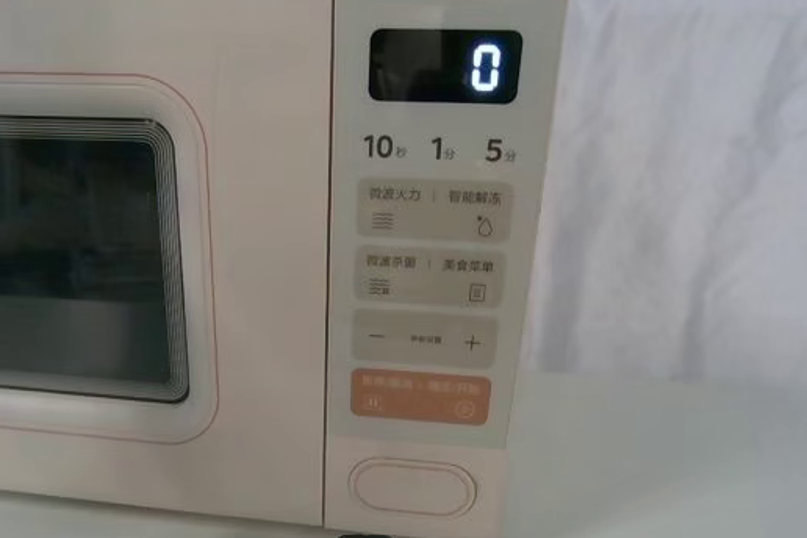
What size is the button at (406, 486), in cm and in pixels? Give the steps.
Actual span ≈ 5.7 cm
Endpoints: (349, 483), (474, 491)
Span in the image = √((474 - 349)² + (491 - 483)²) = 125 px
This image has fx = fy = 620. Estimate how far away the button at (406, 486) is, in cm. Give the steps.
Depth = focal length · actual span / span in the image = 620 · 5.7 / 125 = 28.3 cm
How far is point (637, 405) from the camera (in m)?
0.461
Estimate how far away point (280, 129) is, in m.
0.234
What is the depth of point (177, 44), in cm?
22.8
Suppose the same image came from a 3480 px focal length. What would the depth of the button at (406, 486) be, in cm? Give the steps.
Depth = focal length · actual span / span in the image = 3480 · 5.7 / 125 = 158.7 cm
